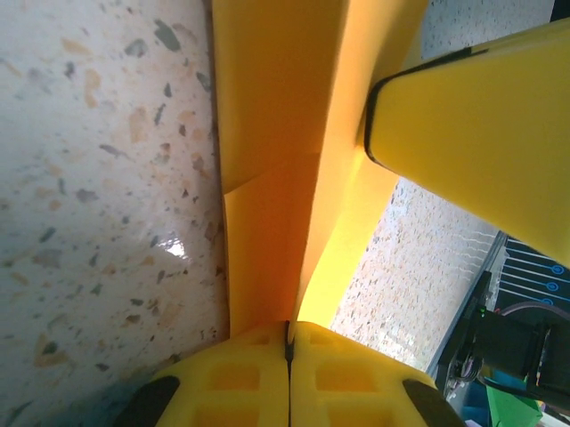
Please tell me whether the spot at pixel (480,286) or the spot at pixel (210,284) is farther from the camera.
spot at pixel (480,286)
how far the spot at pixel (157,265) from the spot at pixel (480,286)
(Unit: inches) Roughly is fine. Leave out the unit.
19
What depth does the camera see the spot at pixel (481,39) at, in inches? Roughly is fine. Leave out the unit.
8
Distance between the spot at pixel (193,147) and the spot at pixel (481,39) please
(Unit: inches) Roughly is fine. Leave out the unit.
8
